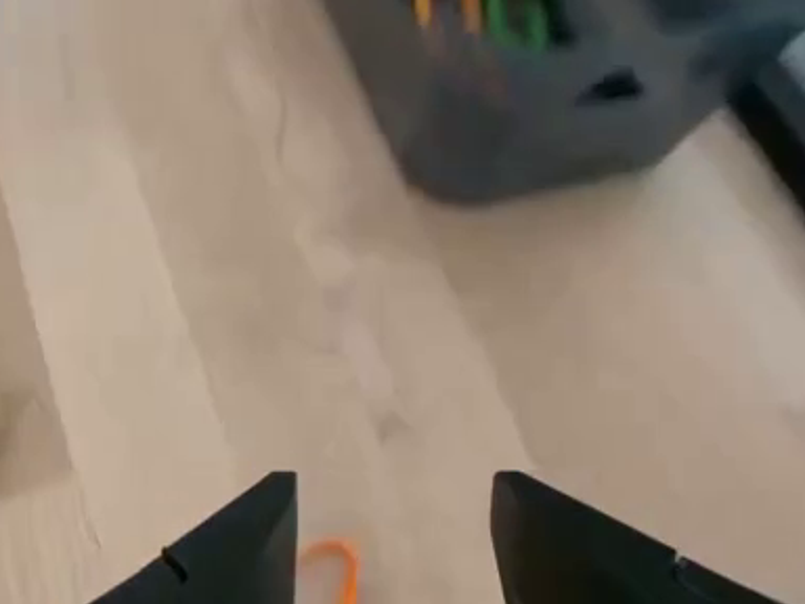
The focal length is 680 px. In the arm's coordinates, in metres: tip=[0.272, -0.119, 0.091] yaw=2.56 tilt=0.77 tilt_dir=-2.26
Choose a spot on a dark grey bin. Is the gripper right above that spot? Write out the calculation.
Dark grey bin: at (506, 122)
Spot straight below the gripper: (328, 580)
Error right in the picture ≈ 0.050 m
Error up in the picture ≈ 0.133 m
Picture right, in the arm's axes = (cos(yaw), sin(yaw)) = (cos(2.56), sin(2.56)) = (-0.836, 0.549)
Picture up, in the arm's axes = (-sin(yaw), cos(yaw)) = (-0.549, -0.836)
Move = error right × picture right + error up × picture up = 0.050 × (-0.836, 0.549) + 0.133 × (-0.549, -0.836) = (-0.115, -0.084) m
Target = tip + move = (0.272, -0.119) + (-0.115, -0.084) = (0.157, -0.203) m
Length of the move = √((-0.115)² + (-0.084)²) = 0.142 m
Lined up (within 0.02 m)? 0.142 ≥ 0.02, so no
